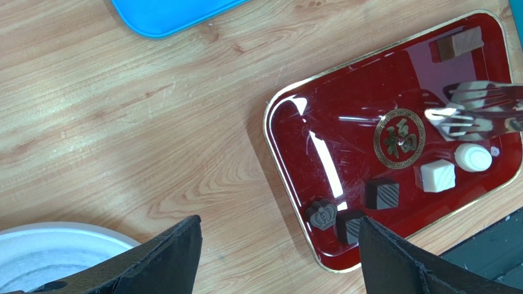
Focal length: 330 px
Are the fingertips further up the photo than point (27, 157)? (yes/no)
no
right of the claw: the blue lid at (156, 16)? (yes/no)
no
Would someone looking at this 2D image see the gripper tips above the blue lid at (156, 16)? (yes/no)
no
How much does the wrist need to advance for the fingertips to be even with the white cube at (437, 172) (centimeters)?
12.6 centimetres
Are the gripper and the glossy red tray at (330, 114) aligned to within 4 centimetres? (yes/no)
no
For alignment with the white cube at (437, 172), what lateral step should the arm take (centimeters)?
14.4 centimetres to the right
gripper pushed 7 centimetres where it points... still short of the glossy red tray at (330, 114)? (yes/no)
yes
